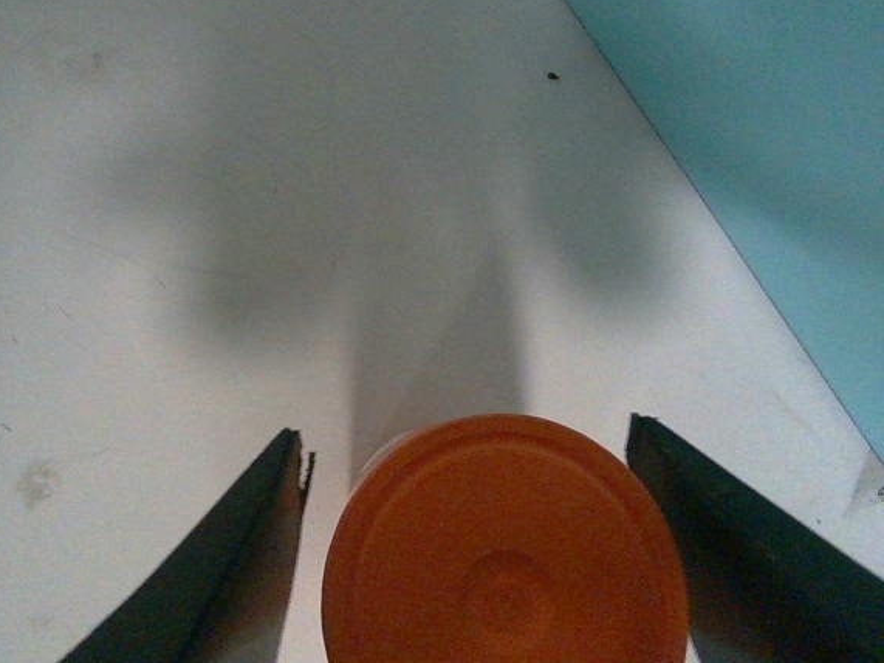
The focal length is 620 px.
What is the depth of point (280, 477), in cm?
9.0
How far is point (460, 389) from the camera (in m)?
0.158
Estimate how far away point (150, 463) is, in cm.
14.9
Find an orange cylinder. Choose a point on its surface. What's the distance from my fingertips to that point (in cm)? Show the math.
Where the fingertips would meet: pixel (437, 437), depth ≈ 10.0 cm
Orange cylinder: pixel (505, 546), depth ≈ 7.7 cm
Forward = object depth - fingertip depth = 7.7 - 10.0 = -2.3 cm
Right of the fingertips ≈ 0.7 cm
Down from the fingertips ≈ 0.9 cm
Straight-line distance = sqrt(forward^2 + right^2 + down^2) = sqrt((-2.3)^2 + 0.7^2 + 0.9^2) = 2.6 cm
